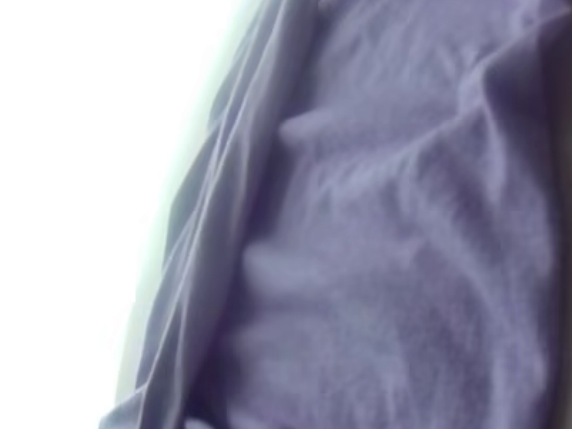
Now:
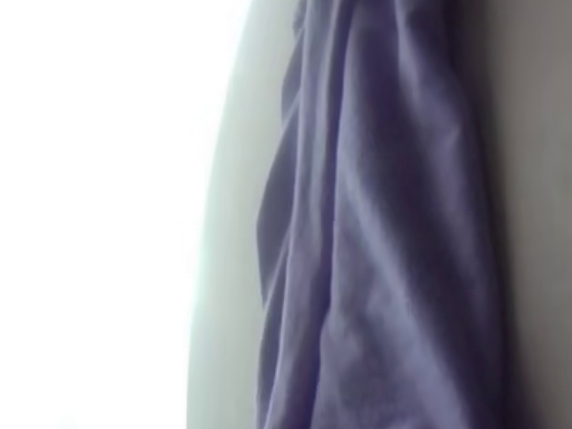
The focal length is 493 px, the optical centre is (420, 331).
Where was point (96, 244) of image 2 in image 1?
[62, 205]
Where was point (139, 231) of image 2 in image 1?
[108, 200]
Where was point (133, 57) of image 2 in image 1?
[135, 20]
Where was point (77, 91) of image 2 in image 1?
[73, 43]
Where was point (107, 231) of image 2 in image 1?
[76, 194]
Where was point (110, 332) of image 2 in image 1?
[62, 302]
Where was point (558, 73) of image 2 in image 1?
out of view
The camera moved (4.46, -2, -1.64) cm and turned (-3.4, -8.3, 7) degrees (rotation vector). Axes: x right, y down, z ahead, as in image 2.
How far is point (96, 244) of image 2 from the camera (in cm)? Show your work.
Match in image 1: (62, 205)
Lens distortion: too large to triangulate
Depth by eye ≈ 56.4 cm
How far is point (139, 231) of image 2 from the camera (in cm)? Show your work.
Match in image 1: (108, 200)
Lens distortion: too large to triangulate
Depth by eye ≈ 59.6 cm
